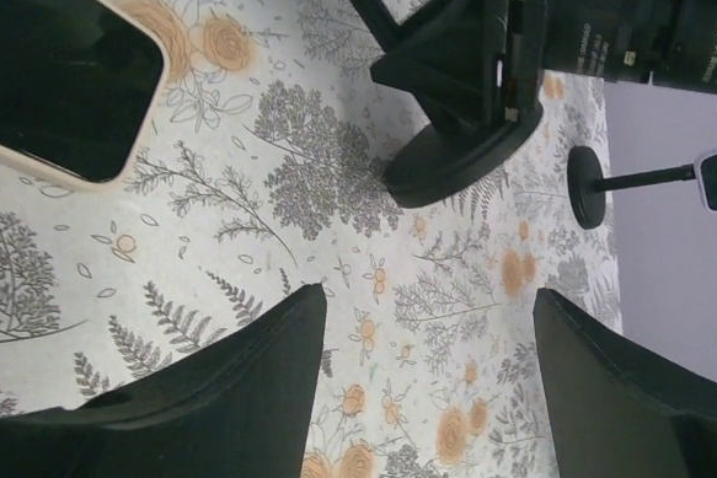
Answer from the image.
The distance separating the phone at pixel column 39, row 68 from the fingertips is 16.7 centimetres.
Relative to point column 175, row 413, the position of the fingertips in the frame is higher.
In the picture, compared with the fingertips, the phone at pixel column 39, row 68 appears higher.
